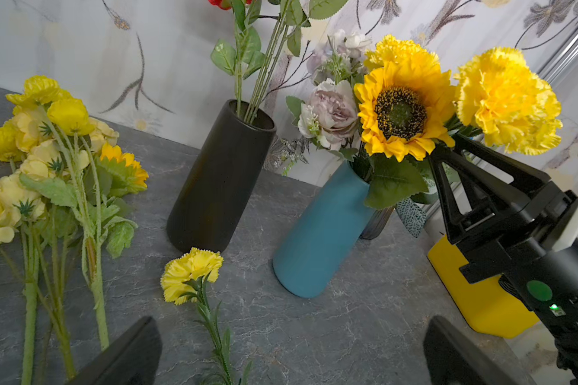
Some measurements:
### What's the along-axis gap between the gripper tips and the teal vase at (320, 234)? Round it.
approximately 0.26 m

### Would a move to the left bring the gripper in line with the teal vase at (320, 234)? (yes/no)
no

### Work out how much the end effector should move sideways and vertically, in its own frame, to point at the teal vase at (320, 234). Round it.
0.04 m right; 0.17 m down

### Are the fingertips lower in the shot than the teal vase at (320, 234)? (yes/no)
yes

